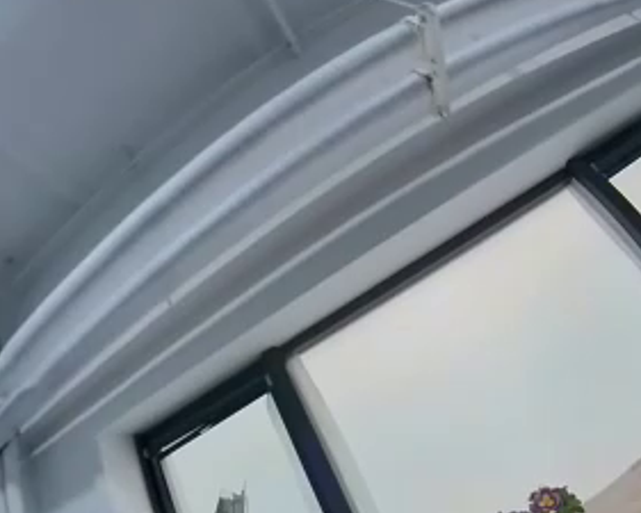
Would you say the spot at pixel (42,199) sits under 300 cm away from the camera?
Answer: Yep
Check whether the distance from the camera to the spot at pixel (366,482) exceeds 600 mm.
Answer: Yep
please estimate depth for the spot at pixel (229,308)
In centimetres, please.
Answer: 141.5 cm
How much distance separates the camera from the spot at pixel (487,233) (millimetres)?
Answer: 1575 mm
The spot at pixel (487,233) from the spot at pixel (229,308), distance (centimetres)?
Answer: 118.3 cm
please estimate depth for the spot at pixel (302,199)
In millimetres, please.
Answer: 1288 mm
